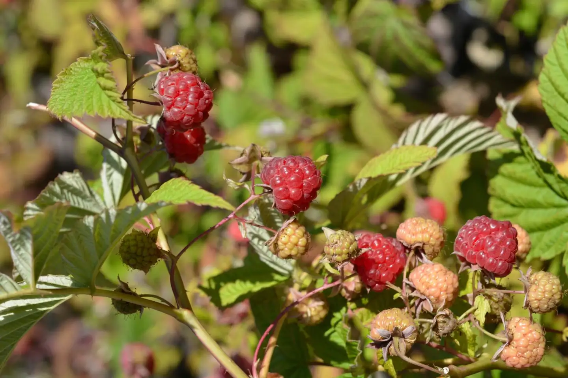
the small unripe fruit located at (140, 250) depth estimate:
24.0 centimetres
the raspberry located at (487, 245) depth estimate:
23.1 centimetres
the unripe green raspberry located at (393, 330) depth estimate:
22.4 centimetres
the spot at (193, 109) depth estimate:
24.1 centimetres
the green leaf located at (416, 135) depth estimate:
28.6 centimetres
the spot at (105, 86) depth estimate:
23.6 centimetres
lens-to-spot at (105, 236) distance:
22.6 centimetres
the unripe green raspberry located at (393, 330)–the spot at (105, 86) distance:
11.0 centimetres
